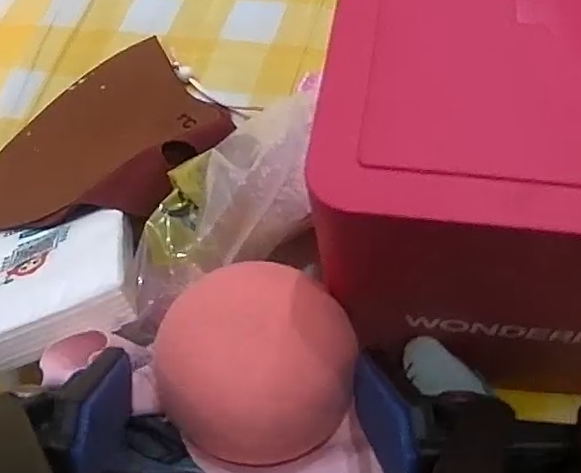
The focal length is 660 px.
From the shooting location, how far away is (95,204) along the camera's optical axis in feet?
0.76

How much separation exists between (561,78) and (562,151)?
0.02 m

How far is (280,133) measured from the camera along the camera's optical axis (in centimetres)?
21.9

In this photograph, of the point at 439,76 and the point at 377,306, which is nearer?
the point at 439,76

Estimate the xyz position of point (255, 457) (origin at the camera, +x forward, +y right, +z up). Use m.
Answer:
(0.147, -0.008, -0.051)

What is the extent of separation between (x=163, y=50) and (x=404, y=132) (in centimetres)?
20.4

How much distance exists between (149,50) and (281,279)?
184mm

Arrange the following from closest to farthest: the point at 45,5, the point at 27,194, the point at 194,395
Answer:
the point at 194,395 → the point at 27,194 → the point at 45,5

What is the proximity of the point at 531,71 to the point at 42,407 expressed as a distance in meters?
0.12

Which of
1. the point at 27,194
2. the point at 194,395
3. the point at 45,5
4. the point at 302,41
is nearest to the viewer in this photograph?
the point at 194,395

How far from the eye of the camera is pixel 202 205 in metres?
0.20

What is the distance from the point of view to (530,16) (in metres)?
0.14

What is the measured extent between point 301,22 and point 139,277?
16.4 centimetres

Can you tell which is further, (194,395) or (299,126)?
(299,126)

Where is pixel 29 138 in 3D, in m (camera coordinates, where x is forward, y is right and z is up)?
(0.283, -0.118, 0.044)

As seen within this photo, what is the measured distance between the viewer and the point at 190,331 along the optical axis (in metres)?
0.15

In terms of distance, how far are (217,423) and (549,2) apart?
0.400ft

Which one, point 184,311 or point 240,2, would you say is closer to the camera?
point 184,311

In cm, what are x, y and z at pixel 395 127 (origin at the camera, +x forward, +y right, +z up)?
(12.8, 2.1, 2.1)

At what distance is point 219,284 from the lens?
6.18 inches

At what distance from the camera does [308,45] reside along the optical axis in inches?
11.52

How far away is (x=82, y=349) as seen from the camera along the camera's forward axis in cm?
17.0

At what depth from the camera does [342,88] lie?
0.441 ft
